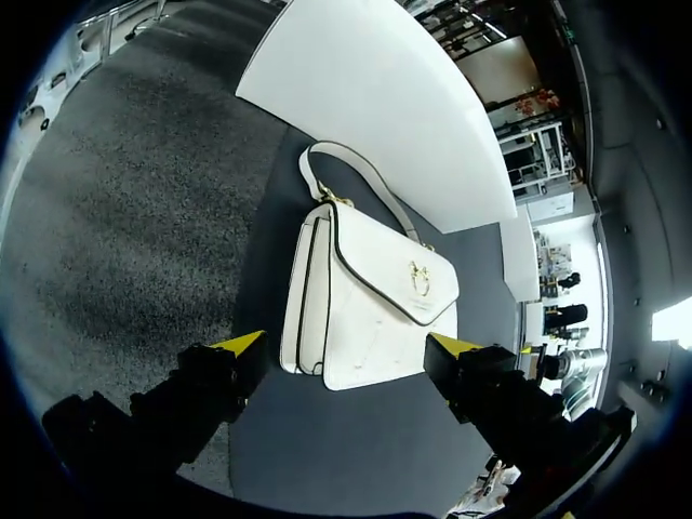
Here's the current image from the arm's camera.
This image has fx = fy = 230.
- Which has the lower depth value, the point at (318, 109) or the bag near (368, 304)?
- The bag near (368, 304)
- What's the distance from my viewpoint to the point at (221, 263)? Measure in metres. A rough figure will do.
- 0.16 metres
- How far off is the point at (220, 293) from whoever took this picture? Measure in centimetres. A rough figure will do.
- 15 centimetres
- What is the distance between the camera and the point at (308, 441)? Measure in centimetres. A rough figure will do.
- 17 centimetres
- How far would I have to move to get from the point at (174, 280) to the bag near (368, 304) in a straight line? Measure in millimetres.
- 142 millimetres
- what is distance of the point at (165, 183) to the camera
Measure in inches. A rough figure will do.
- 5 inches
